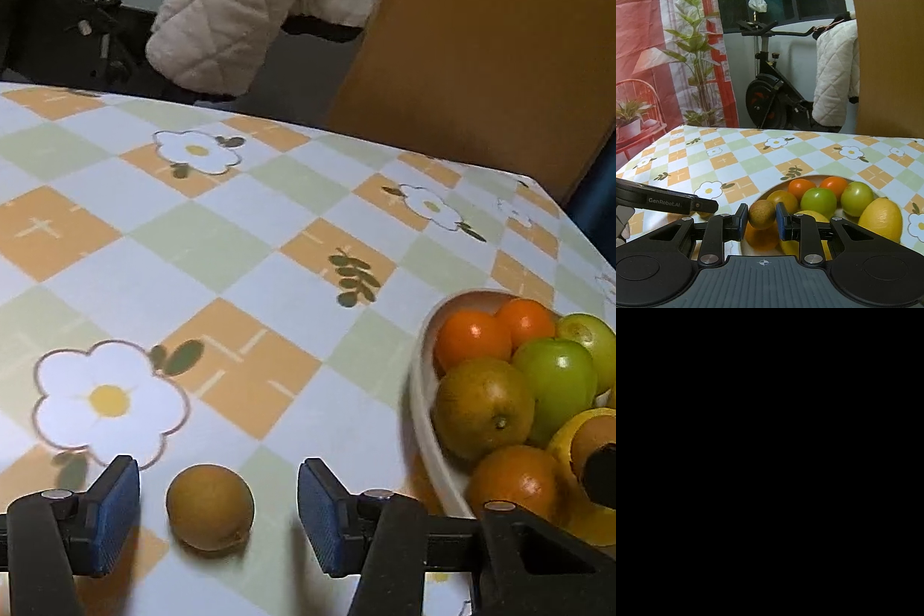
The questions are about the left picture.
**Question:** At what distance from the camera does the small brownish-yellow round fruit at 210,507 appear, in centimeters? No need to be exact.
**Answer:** Estimated at 14 cm.

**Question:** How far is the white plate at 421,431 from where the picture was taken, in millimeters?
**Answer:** Roughly 200 mm.

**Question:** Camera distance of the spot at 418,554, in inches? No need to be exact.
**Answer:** 3 in from the camera.

